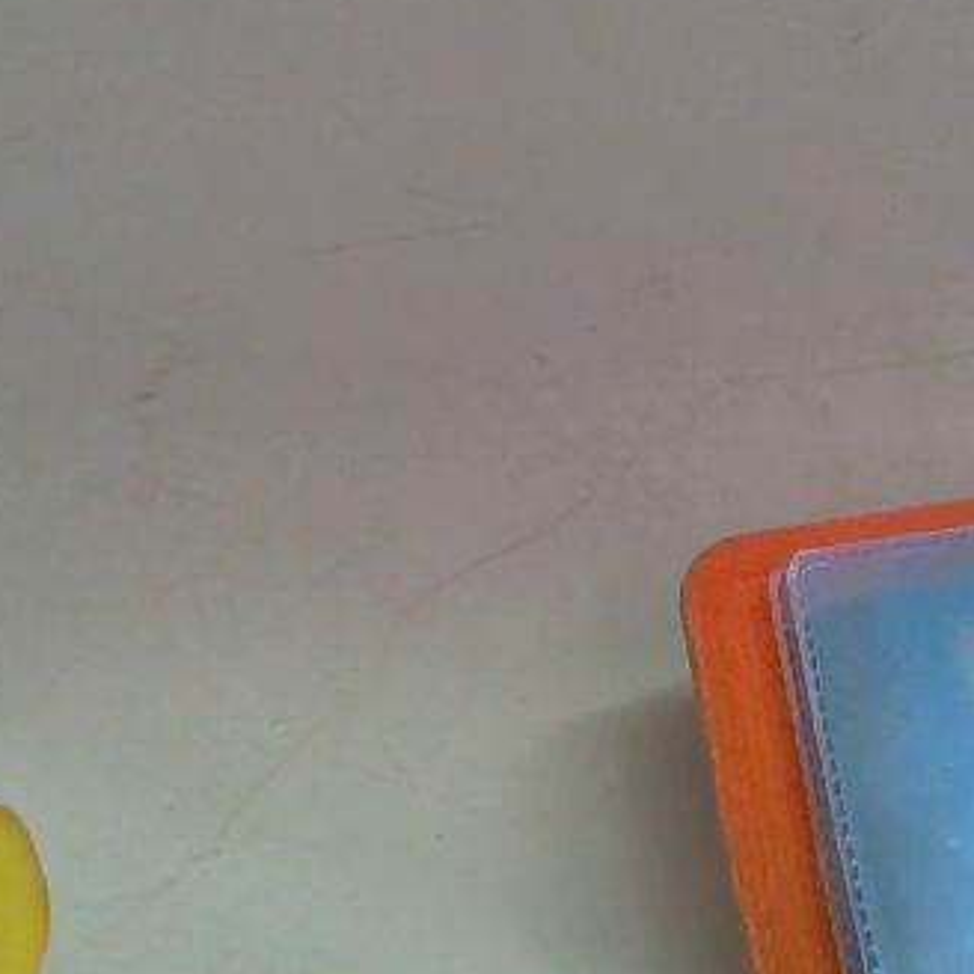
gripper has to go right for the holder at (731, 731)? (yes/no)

Yes

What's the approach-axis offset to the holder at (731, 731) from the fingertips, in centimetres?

Close to 2.5cm.

